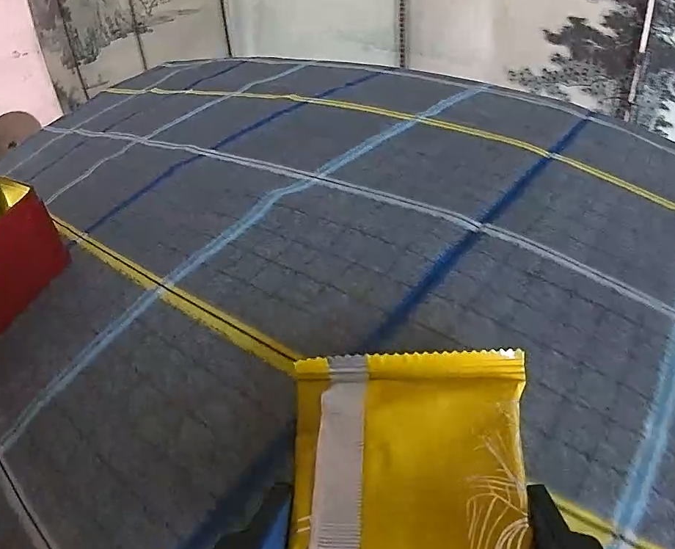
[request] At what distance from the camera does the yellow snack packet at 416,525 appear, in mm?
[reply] Around 89mm
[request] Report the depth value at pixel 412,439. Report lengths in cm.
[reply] Around 10.7cm
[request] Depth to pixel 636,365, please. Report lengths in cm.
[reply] Around 13.7cm
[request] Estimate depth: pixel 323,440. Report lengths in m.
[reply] Around 0.110m
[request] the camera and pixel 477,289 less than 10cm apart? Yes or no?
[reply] No
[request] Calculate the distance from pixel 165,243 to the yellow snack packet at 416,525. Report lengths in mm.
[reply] Around 192mm
